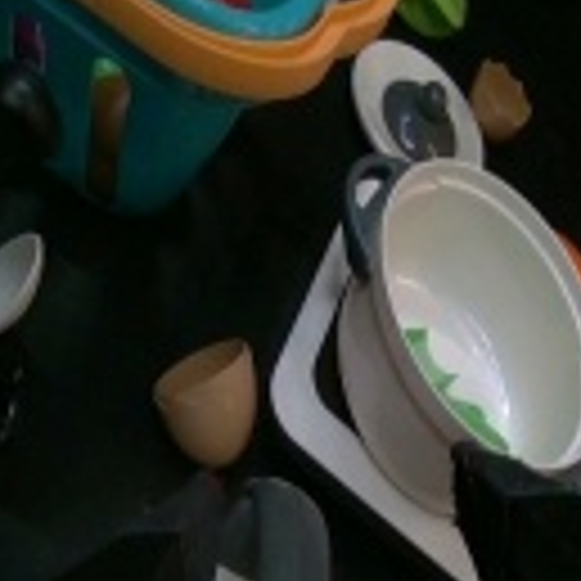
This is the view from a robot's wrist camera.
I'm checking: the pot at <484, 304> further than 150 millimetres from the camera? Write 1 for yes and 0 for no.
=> 1
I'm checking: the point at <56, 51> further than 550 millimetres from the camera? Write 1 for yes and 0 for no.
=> 0
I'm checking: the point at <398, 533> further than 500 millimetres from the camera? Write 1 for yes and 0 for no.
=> 0
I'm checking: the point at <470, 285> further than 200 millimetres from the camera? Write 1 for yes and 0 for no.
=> 1
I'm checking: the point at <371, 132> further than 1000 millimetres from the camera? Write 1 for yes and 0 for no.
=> 0
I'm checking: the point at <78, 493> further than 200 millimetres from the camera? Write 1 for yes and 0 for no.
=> 1
